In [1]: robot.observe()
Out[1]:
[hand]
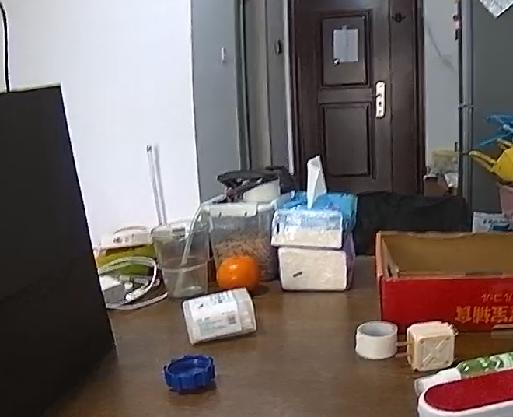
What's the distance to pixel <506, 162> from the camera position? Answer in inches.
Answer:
112.0 inches
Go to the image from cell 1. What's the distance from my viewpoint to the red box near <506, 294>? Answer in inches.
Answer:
24.3 inches
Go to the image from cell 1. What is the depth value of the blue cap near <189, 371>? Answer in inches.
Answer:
23.1 inches
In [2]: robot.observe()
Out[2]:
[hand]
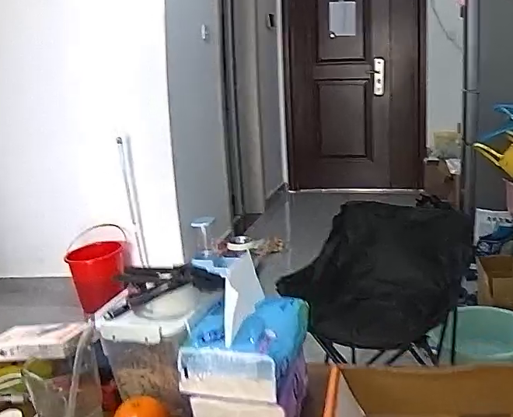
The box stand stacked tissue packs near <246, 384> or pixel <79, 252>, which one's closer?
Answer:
The box stand stacked tissue packs near <246, 384>
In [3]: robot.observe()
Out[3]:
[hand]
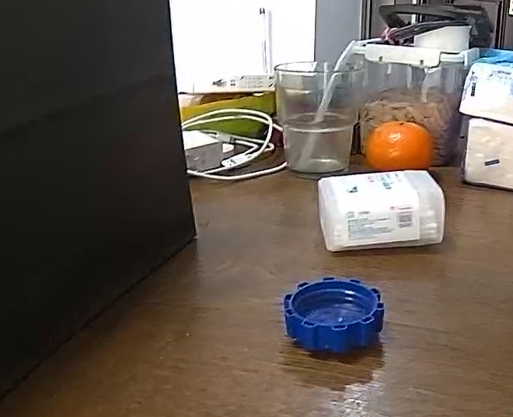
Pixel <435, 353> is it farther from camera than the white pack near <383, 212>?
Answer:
No
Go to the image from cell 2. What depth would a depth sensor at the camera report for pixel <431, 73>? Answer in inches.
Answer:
177.8 inches
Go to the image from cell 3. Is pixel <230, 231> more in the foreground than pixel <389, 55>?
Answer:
Yes
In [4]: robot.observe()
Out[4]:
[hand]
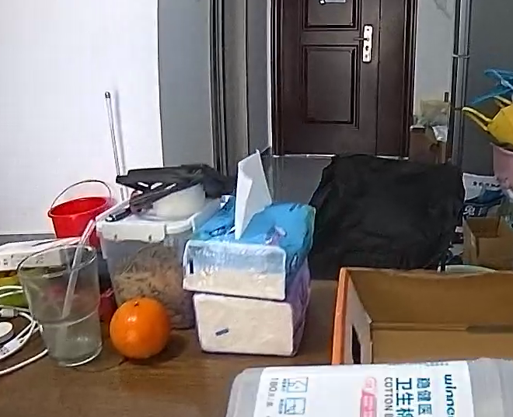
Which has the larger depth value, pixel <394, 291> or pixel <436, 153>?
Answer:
Pixel <436, 153>
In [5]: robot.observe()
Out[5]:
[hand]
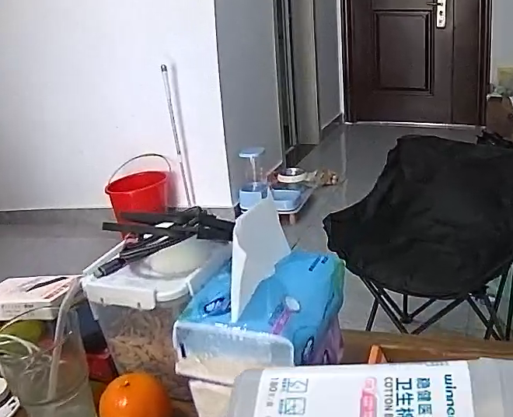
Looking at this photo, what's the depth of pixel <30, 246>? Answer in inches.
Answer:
119.6 inches
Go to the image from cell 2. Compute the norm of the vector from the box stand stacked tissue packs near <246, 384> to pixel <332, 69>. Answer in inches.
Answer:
175.1 inches
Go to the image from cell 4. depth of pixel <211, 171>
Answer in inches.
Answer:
24.2 inches
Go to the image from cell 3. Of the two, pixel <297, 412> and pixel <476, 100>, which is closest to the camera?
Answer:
Pixel <297, 412>
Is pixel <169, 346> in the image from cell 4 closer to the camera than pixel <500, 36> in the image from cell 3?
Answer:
Yes
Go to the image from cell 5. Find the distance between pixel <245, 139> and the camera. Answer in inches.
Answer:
121.5 inches
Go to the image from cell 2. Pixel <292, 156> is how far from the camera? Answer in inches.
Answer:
197.3 inches
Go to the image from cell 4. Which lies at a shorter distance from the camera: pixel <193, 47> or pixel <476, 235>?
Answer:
Pixel <476, 235>
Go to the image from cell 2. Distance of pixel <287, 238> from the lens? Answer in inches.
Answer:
147.0 inches
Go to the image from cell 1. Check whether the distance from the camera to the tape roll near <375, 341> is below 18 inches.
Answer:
No
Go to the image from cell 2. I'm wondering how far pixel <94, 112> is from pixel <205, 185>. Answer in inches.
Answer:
31.5 inches
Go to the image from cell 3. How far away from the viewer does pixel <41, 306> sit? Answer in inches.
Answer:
12.1 inches
